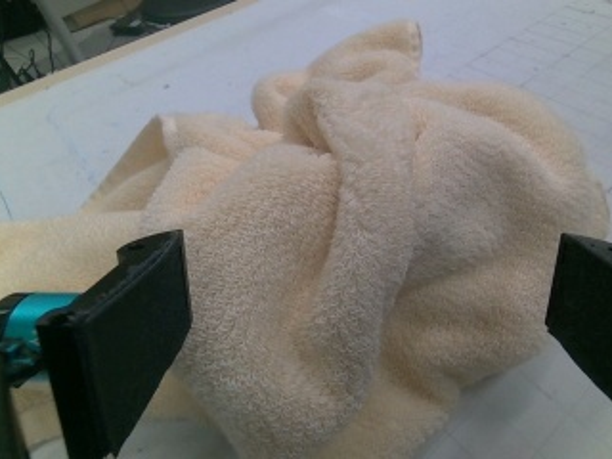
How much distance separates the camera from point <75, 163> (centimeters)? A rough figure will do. 30
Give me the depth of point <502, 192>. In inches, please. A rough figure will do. 5
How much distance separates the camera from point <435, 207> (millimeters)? 125
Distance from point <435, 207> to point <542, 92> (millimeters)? 224
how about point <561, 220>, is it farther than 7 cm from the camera yep
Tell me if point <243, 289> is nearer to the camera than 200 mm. yep
